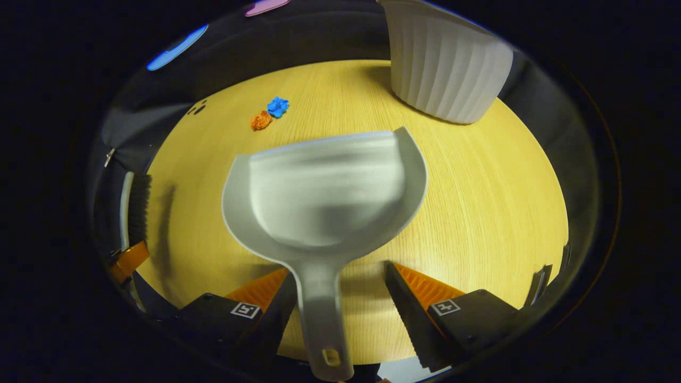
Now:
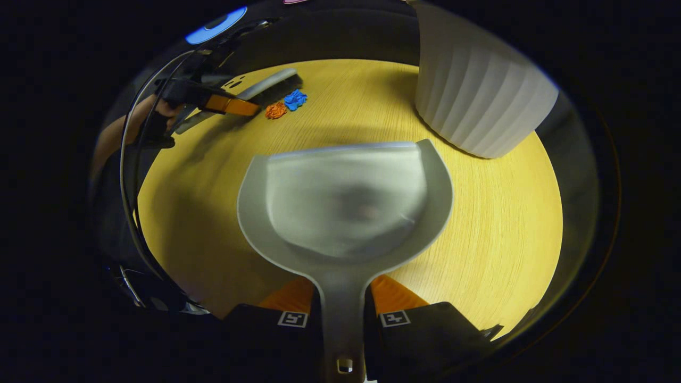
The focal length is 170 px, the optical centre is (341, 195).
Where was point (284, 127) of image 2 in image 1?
[276, 134]
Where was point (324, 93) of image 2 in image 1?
[303, 97]
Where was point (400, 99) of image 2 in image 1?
[377, 90]
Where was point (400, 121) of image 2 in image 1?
[387, 108]
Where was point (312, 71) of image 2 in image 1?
[279, 80]
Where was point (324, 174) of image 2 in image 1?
[344, 164]
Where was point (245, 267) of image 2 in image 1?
hidden
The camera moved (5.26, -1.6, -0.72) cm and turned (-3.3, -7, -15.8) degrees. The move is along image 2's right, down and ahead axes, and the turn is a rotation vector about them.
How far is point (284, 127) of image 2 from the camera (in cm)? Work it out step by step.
Match in image 1: (276, 134)
Lens distortion: too large to triangulate
Depth by eye: about 22.9 cm
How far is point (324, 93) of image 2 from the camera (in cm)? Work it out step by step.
Match in image 1: (303, 97)
Lens distortion: too large to triangulate
Depth by eye: about 25.5 cm
